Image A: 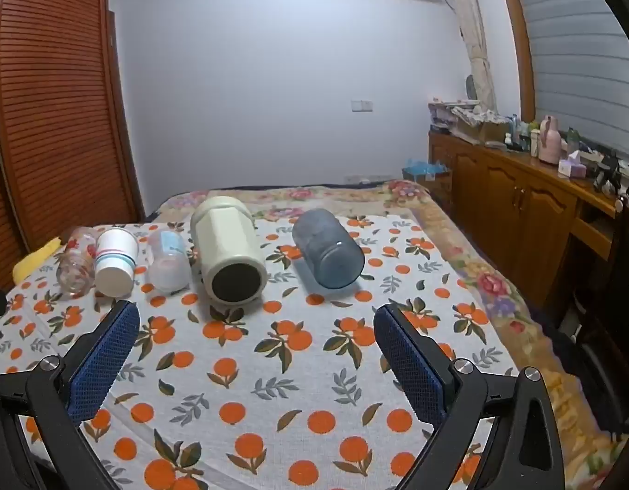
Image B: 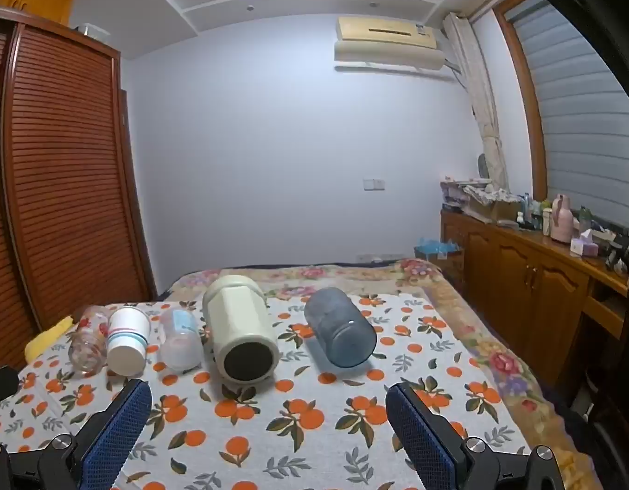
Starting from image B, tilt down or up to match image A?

Down

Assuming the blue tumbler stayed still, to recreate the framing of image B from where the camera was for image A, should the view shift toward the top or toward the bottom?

Toward the top

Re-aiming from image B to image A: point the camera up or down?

Down

